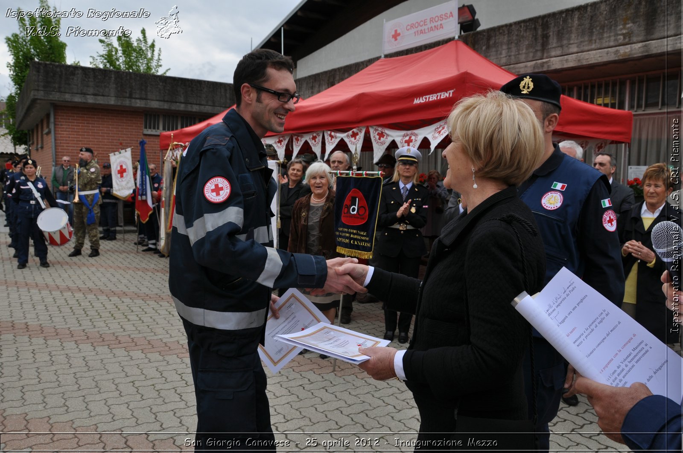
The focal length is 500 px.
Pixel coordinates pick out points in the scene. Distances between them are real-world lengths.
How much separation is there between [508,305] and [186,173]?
4.45ft

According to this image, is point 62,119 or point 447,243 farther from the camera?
point 62,119

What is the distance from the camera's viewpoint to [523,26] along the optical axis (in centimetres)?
1052

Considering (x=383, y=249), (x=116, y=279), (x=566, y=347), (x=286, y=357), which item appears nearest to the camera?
(x=566, y=347)

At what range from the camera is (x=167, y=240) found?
933cm

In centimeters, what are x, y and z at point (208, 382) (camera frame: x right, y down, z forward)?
(-55, 64, 205)

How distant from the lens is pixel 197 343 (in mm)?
2123

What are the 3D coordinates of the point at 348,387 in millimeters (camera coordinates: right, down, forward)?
(62, 1516, 4691)

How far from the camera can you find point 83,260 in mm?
11766

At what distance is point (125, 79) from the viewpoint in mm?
18062

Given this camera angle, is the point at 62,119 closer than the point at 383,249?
No

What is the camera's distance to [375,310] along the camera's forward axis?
7.65 meters

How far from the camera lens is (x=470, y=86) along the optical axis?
576cm

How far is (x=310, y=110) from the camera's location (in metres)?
7.77

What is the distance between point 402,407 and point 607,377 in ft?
10.4

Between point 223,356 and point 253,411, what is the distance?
271mm

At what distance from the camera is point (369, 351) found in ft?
5.84

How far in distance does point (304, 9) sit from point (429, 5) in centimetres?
574

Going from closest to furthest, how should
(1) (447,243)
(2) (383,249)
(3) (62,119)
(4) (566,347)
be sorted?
(4) (566,347) < (1) (447,243) < (2) (383,249) < (3) (62,119)

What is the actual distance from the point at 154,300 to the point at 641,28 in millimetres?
9478

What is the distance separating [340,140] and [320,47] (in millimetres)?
12647

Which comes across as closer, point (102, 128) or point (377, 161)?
point (377, 161)

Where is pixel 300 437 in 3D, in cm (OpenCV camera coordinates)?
(-30, 156, 370)
